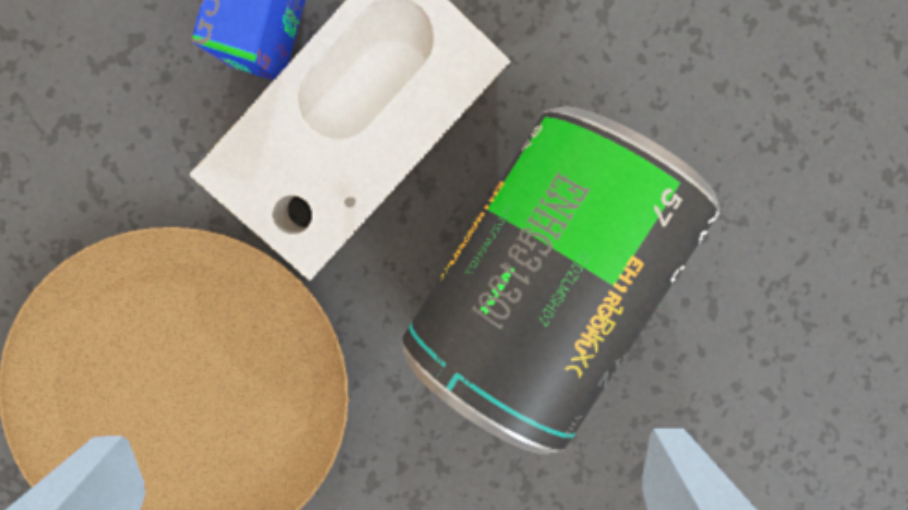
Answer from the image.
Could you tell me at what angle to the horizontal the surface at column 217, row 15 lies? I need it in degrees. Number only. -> 0
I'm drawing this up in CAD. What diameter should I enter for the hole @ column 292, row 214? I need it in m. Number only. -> 0.015
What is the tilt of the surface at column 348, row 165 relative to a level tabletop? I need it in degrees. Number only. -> 0
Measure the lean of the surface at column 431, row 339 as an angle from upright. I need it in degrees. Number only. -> 32
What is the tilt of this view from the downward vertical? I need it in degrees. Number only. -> 9
